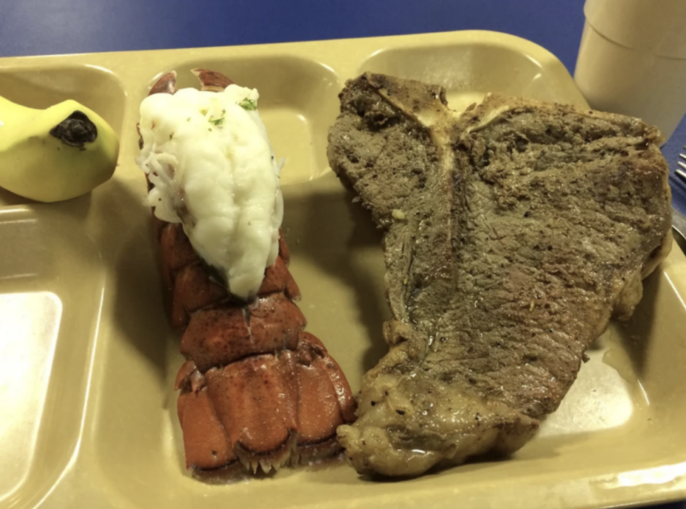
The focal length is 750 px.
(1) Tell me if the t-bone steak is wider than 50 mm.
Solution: Yes
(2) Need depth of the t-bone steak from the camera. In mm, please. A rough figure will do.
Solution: 279 mm
